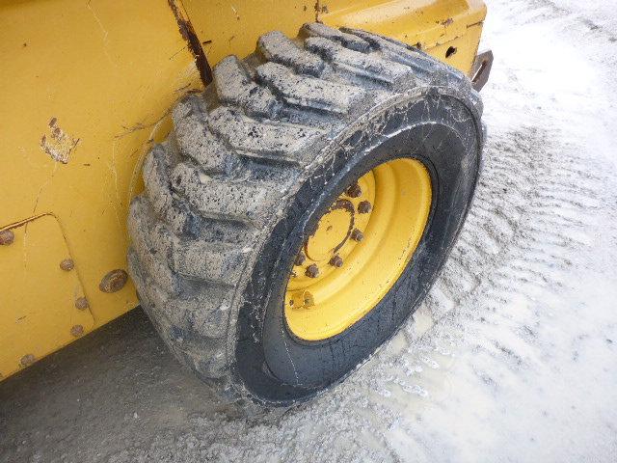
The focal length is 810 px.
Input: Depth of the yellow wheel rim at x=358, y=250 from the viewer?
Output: Maybe 1.95 meters.
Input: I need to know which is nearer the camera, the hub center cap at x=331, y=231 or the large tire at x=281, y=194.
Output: The large tire.
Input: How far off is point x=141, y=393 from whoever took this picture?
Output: About 1.98 meters from the camera.
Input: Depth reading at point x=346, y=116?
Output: That's 1.42 meters.
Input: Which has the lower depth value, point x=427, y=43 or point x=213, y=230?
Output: Pretty sure it's point x=213, y=230.
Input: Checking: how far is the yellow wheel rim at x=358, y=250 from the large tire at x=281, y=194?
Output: Estimated: 0.59 meters.
